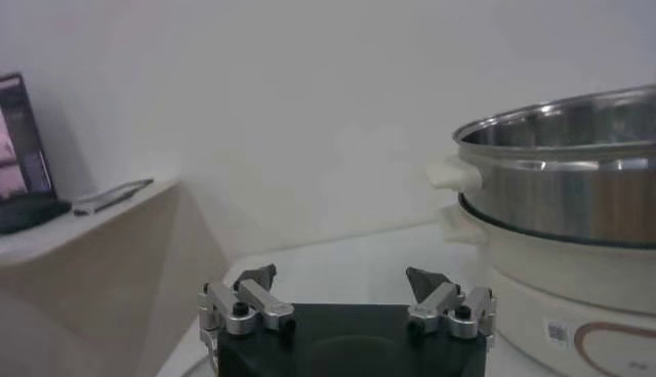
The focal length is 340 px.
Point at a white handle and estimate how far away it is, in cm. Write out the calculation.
Position in the image: (454, 174)
Endpoints: (427, 174), (480, 174)
Span in pixels = 480 − 427 = 53 px
Real span ≈ 5.0 cm
Distance from the camera = focal length × real span ÷ span in pixels = 340 × 5.0 ÷ 53 = 32.1 cm
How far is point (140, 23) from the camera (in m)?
0.639
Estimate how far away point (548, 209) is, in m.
0.251
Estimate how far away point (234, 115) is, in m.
0.669
